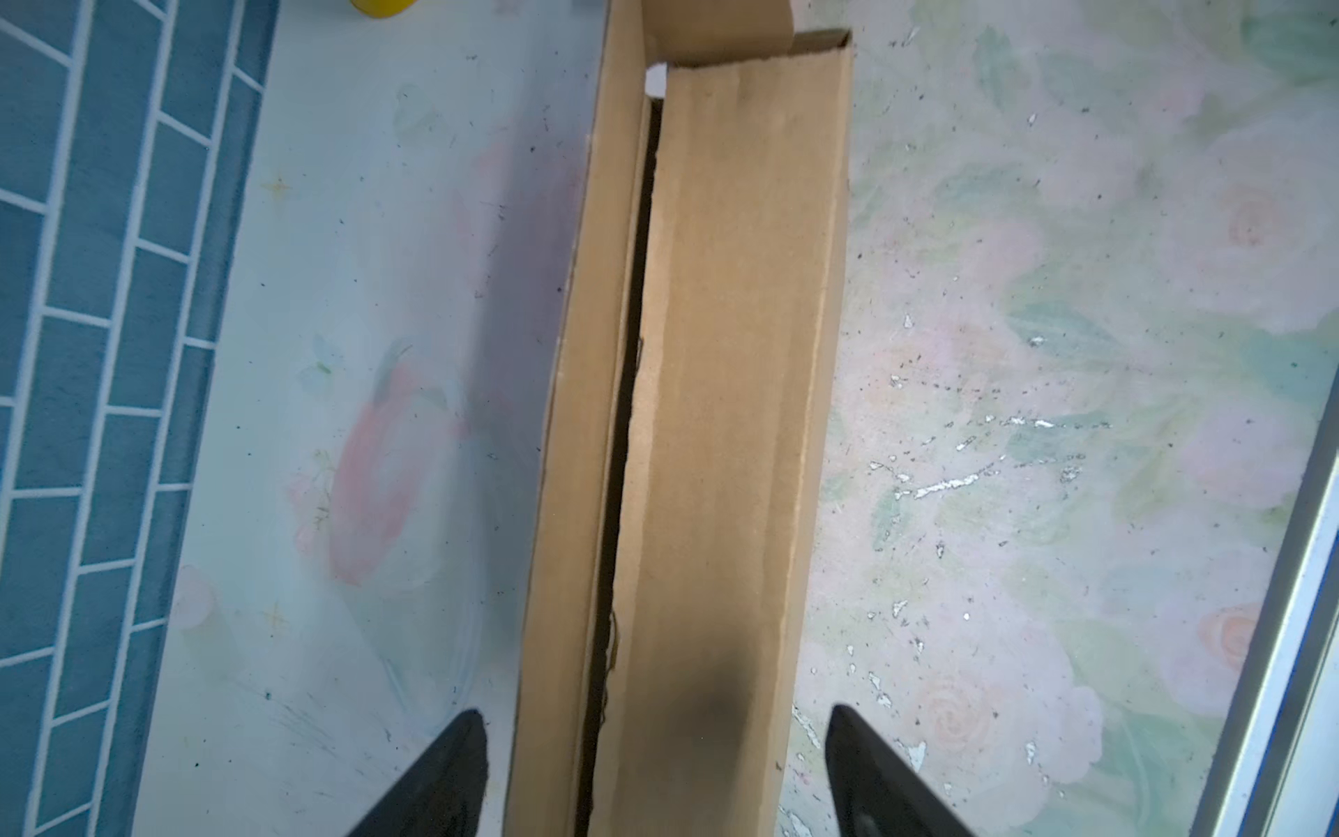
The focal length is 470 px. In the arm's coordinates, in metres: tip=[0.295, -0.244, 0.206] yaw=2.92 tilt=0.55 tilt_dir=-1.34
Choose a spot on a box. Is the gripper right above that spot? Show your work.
Box: pixel (690, 399)
Going straight down, the gripper lands at: (678, 664)
Error right in the picture ≈ 0.003 m
Error up in the picture ≈ 0.066 m
Picture right, in the arm's axes = (cos(yaw), sin(yaw)) = (cos(2.92), sin(2.92)) = (-0.976, 0.220)
Picture up, in the arm's axes = (-sin(yaw), cos(yaw)) = (-0.220, -0.976)
Move = error right · picture right + error up · picture up = 0.003 · (-0.976, 0.220) + 0.066 · (-0.220, -0.976) = (-0.017, -0.064) m
Target = tip + move = (0.295, -0.244) + (-0.017, -0.064) = (0.278, -0.308) m
Length of the move = √((-0.017)² + (-0.064)²) = 0.066 m
Lined up (within 0.02 m)? 0.066 ≥ 0.02, so no
